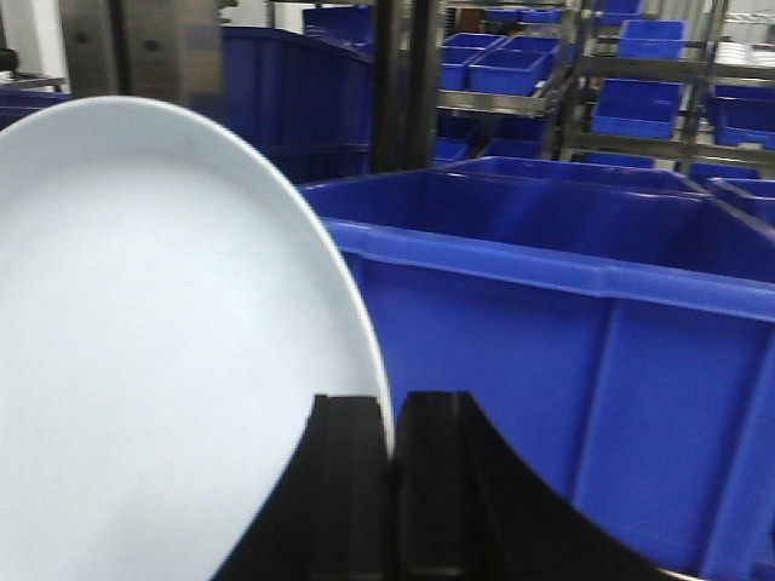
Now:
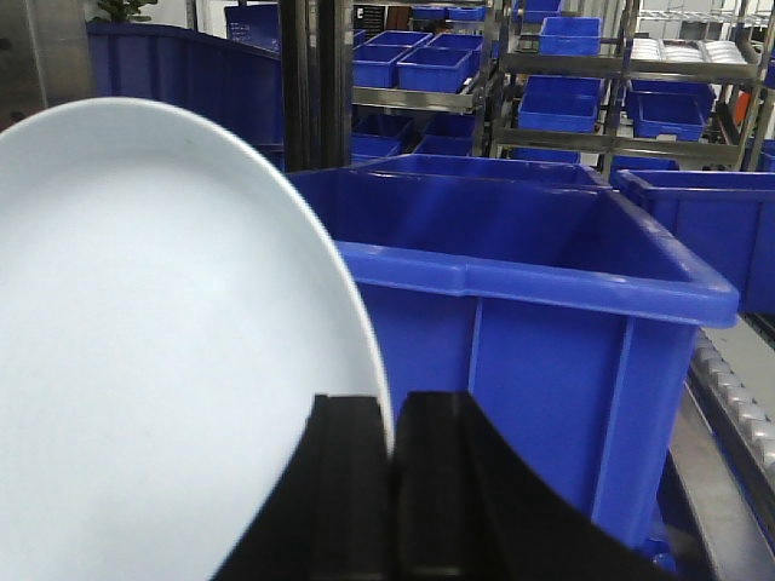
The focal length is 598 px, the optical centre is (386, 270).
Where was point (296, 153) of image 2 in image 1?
[379, 153]
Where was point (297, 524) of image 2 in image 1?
on the gripper
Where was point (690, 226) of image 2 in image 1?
out of view
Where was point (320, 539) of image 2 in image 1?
on the gripper
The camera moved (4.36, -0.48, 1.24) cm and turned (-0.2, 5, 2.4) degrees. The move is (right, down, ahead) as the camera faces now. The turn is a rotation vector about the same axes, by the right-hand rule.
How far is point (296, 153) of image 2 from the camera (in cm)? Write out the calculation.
Match in image 1: (379, 153)
Lens distortion: small
With the camera's turn undone = (379, 153) rotated by (0.2, -5, -2.4) degrees = (322, 152)
Parallax in x = 322 − 296 = 26 px
Pixels from centre = 322 − 386 = -64 px
Depth = (focal length × move right − pixels from centre × move ahead) / parallax = (598 × 4.36 − (-64) × 1.24) / 26 = (2607.28 − (-79.36)) / 26 = 2686.64 / 26 = 103.3 cm
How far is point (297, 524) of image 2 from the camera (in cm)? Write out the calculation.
Match in image 1: it moves with the camera, so can't triangulate
Depth ≈ 7.6 cm
